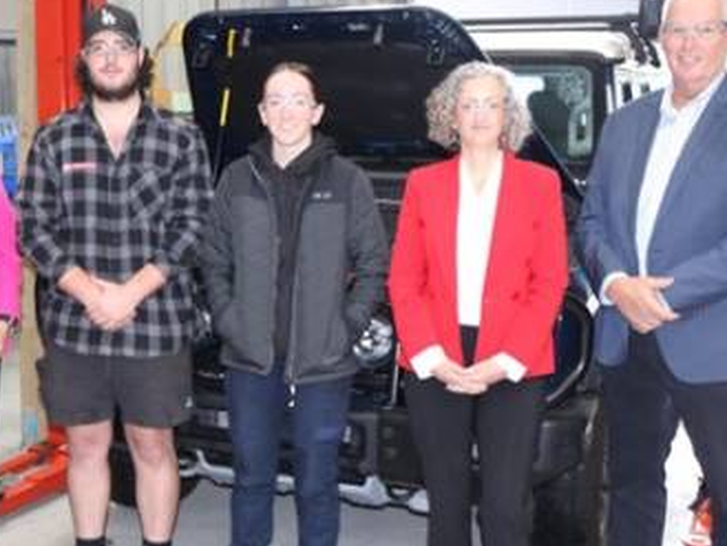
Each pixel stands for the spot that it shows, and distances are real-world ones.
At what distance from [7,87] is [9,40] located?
106 cm

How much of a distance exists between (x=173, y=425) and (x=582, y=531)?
125 cm

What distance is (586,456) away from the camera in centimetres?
304

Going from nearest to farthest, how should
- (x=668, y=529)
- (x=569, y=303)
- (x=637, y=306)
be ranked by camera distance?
(x=637, y=306) → (x=569, y=303) → (x=668, y=529)

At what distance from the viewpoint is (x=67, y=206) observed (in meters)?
2.80

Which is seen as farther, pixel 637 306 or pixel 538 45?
pixel 538 45

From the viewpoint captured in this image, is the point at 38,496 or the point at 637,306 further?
the point at 38,496

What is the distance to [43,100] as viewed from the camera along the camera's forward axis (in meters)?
3.97

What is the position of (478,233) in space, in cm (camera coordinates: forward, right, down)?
(263, 27, -9)

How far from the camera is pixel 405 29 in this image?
3.05 metres

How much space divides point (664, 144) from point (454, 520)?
1024mm

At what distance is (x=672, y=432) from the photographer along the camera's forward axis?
2758mm

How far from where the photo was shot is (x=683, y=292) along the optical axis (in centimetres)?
247

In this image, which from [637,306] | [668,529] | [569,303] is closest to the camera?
[637,306]

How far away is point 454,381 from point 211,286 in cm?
70

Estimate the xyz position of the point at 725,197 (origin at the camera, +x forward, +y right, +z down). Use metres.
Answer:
(2.49, 0.79, -0.17)

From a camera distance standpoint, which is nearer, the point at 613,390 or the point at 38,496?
the point at 613,390

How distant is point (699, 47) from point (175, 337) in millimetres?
1444

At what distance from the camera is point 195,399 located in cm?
312

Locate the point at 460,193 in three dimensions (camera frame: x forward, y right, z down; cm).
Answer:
(266, 23, -19)

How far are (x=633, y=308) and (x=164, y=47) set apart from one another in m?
5.21

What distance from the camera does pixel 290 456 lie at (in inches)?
117

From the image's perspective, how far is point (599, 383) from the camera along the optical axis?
9.81 ft
